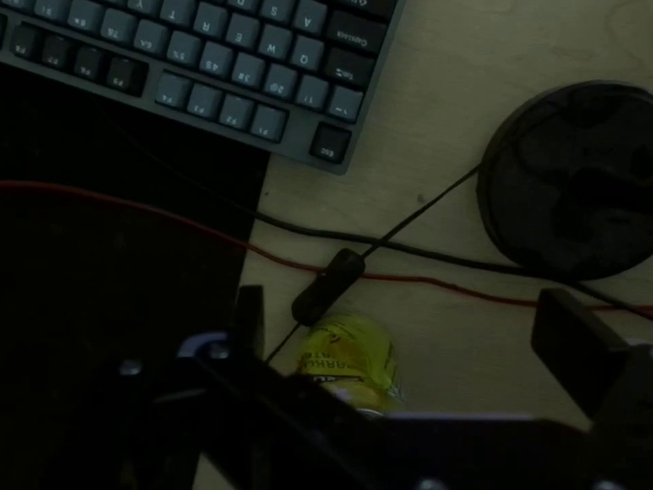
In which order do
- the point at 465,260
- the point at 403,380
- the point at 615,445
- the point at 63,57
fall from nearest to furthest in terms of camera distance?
1. the point at 615,445
2. the point at 63,57
3. the point at 465,260
4. the point at 403,380

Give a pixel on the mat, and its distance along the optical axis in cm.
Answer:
(45, 271), 34.6 cm

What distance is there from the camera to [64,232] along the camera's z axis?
339 millimetres

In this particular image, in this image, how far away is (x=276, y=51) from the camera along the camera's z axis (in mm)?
277

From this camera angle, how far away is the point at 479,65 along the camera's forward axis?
1.002ft

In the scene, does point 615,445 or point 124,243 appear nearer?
point 615,445

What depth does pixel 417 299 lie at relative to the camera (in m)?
0.343

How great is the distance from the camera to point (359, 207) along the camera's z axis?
329 millimetres

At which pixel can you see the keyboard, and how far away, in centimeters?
(215, 61), 27.6 centimeters

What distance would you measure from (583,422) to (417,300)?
149 mm

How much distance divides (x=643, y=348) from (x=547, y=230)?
194 millimetres

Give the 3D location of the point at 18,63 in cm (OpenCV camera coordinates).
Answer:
(-17.8, -10.5, 28.3)

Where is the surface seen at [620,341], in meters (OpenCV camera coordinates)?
(0.075, 0.025, 0.130)

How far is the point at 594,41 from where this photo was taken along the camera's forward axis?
0.984ft

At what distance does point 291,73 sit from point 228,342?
0.654ft

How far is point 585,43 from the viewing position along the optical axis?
300mm

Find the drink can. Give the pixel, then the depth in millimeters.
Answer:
(354,354), 280 millimeters

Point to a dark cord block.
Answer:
(328,286)

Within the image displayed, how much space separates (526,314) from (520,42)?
17.4 cm

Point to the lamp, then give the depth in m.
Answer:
(586, 180), 0.295 m

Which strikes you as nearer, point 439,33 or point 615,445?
point 615,445

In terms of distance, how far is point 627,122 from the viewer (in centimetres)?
28.9
